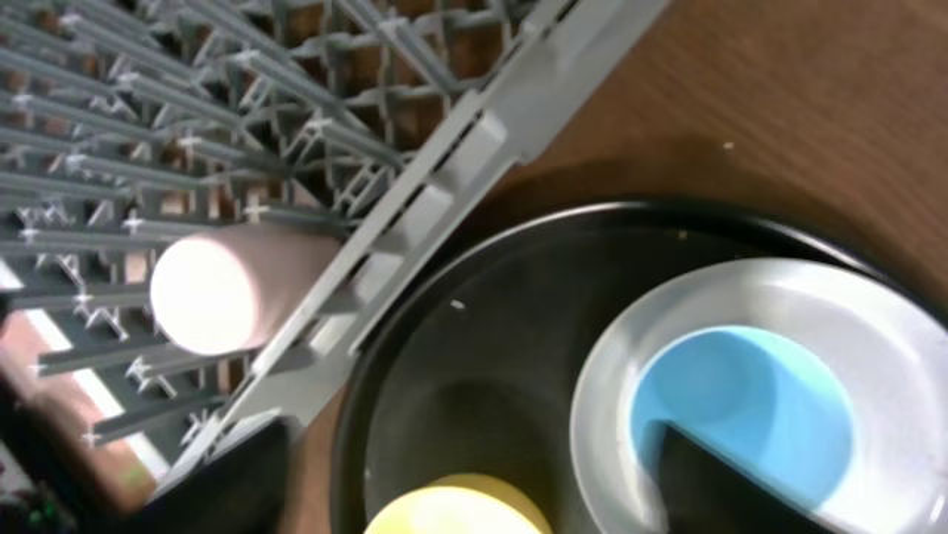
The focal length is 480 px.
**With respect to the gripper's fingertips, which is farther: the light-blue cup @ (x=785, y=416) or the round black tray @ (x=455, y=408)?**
The round black tray

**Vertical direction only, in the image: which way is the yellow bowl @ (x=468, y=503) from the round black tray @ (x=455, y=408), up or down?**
Down

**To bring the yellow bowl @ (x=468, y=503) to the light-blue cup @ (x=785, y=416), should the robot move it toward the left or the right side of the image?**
Right

